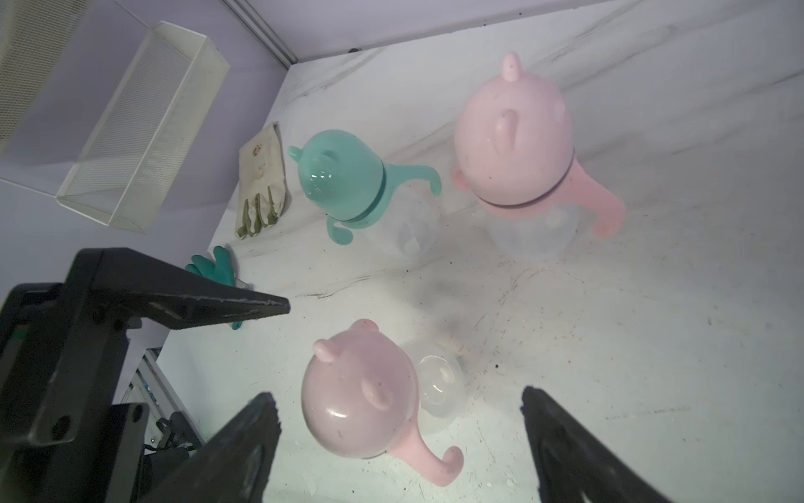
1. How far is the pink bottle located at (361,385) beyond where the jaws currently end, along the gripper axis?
38 mm.
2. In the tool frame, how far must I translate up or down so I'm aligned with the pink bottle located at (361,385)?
Down by 37 mm.
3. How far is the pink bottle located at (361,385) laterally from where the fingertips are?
Left by 19 mm.
